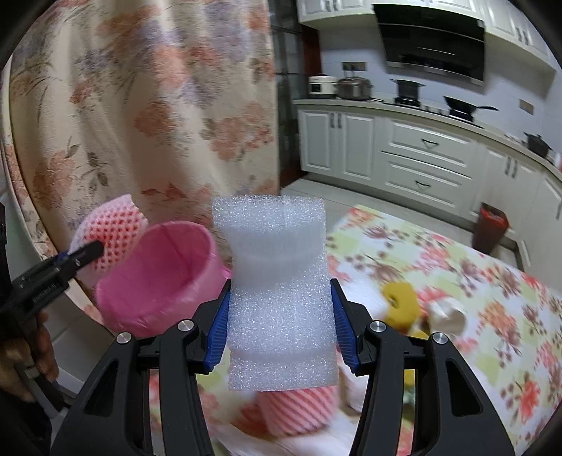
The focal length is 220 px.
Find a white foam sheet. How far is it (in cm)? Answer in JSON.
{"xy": [281, 331], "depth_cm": 9.8}
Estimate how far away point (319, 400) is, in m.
0.157
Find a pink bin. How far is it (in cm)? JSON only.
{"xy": [174, 269], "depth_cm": 44.5}
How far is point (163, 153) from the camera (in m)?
0.345
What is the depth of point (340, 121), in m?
1.507
